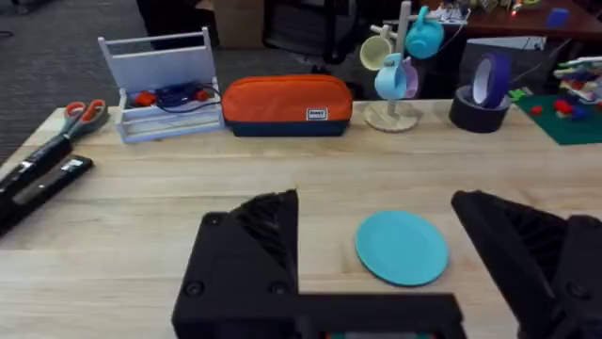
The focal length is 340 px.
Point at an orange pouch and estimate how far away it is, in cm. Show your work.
Position in the image: (286, 102)
Edges: (222, 104), (352, 104)
Apparent size = 352 - 222 = 130 px
Real size ≈ 23.2 cm
Depth = focal length · real size / apparent size = 340 · 23.2 / 130 = 60.7 cm
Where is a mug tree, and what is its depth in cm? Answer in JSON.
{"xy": [401, 42], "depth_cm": 56.4}
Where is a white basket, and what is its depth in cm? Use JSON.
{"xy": [161, 85], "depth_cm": 68.3}
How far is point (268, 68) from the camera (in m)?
2.827
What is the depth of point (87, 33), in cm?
356.1
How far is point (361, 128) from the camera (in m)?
0.644
